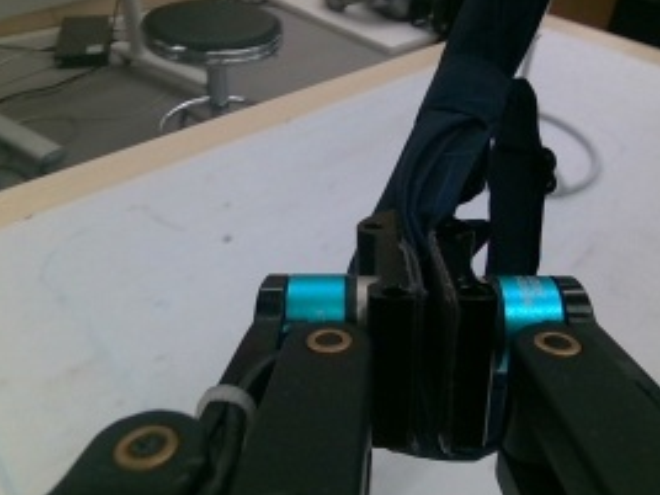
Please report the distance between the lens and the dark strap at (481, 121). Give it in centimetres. 10.9
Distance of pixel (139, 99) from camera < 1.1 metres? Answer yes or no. No
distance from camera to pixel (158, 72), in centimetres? 196.5
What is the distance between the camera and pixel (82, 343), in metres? 0.252
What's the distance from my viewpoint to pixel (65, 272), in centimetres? 28.7
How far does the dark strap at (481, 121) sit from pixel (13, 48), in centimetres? 251.5
